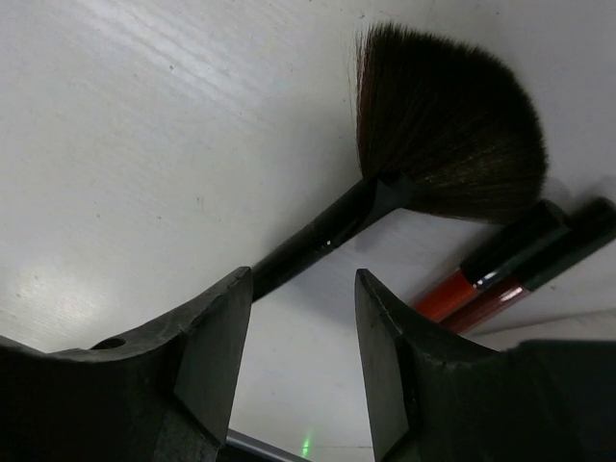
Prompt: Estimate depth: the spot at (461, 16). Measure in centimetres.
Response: About 9.9 centimetres from the camera.

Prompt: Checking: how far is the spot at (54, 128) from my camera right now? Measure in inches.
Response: I'd estimate 5.5 inches.

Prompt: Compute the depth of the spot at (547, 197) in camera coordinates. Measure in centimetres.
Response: Depth: 12.7 centimetres.

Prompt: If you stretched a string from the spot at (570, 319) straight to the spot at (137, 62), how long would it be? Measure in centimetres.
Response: ~19.4 centimetres

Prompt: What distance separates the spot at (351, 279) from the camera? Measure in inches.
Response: The depth is 6.6 inches.

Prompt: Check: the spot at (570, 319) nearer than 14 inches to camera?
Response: Yes.

